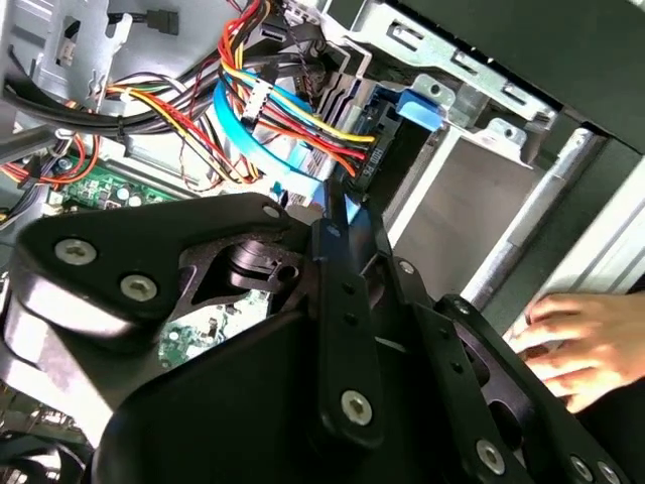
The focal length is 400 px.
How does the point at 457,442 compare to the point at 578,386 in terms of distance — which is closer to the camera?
the point at 457,442

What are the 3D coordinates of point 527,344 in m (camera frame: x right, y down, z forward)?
(0.204, 0.103, 0.391)

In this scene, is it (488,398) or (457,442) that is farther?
(488,398)

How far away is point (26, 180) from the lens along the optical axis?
0.24 m

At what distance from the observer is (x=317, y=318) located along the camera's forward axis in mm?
83

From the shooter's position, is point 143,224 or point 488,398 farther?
point 488,398

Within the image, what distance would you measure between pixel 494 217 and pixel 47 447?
1.234ft

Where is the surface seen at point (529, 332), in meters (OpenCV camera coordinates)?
(0.206, 0.091, 0.391)

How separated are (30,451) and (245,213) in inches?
13.35

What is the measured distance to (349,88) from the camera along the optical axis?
0.655 feet

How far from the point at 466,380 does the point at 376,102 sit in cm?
11.4

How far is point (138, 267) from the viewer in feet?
0.24

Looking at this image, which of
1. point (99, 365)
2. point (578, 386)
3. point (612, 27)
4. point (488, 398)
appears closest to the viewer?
point (99, 365)

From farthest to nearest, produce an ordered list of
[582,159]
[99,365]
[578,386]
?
[578,386] → [582,159] → [99,365]

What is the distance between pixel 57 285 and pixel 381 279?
0.276ft

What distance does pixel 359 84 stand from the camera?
0.610ft

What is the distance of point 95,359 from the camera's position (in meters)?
0.07

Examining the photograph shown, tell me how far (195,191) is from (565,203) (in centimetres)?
23.9

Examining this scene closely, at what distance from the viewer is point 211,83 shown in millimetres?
225

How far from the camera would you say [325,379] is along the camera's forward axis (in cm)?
6.8

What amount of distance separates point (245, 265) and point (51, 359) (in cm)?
5.1

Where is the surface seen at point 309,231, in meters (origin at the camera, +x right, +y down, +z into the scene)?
(-0.003, -0.003, 0.121)

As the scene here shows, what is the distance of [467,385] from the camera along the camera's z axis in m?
0.08
